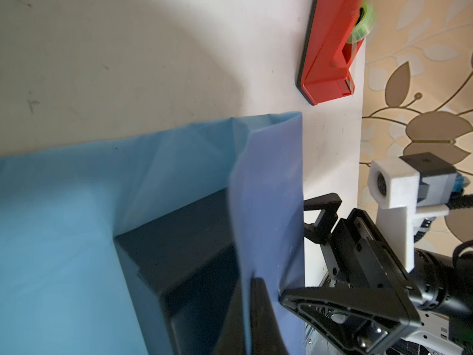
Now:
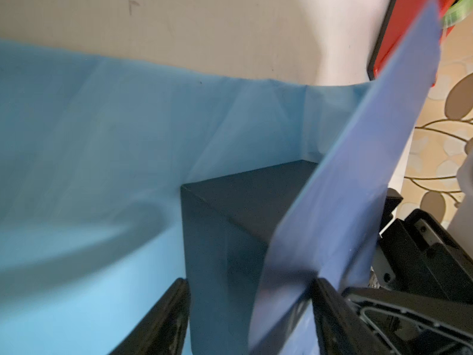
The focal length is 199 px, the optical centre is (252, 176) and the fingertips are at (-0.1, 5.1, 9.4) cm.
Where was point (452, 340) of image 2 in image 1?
[362, 318]
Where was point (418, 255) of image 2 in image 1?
[353, 249]
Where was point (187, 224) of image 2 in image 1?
[125, 270]
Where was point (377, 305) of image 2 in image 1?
[307, 300]
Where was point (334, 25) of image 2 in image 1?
[252, 58]
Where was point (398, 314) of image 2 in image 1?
[323, 304]
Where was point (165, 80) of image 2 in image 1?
[78, 156]
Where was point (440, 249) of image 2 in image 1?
[364, 243]
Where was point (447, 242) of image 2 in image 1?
[374, 235]
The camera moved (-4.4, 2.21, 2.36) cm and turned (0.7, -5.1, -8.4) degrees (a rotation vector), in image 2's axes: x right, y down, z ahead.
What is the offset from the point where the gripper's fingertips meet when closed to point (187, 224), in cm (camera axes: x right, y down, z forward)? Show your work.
In image 1: (125, 270)
Lens distortion: small
With the camera's turn undone = (125, 270) rotated by (-0.7, 5.1, 8.4) degrees = (136, 250)
Disparity in x = 136 - 187 = -51 px
Pixels from centre = 136 - 252 = -116 px
Depth = (focal length · move right - pixels from centre · move ahead) / disparity = (199 · (-4.4) - (-116) · 2.36) / (-51) = (-875.6 - (-273.76)) / (-51) = -601.84 / (-51) = 11.8 cm
Right of the camera ≈ -3.9 cm
Down from the camera ≈ 2.7 cm
From the fingertips = (right, down, depth) - fingertips = (-3.9, 2.7, 11.8) - (-0.1, 5.1, 9.4) = (-3.8, -2.4, 2.4) cm
Would the fingertips close on that exact spot? no
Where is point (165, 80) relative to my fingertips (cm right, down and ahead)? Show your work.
In image 1: (78, 156)
Lens distortion: small, but non-square pixels can throw off triangulation
Depth ≈ 10.1 cm
Right of the camera ≈ -4.4 cm
Down from the camera ≈ -4.6 cm
From the fingertips = (right, down, depth) - fingertips = (-4.4, -4.6, 10.1) - (-0.1, 5.1, 9.4) = (-4.3, -9.7, 0.7) cm
Would the fingertips close on that exact spot? no
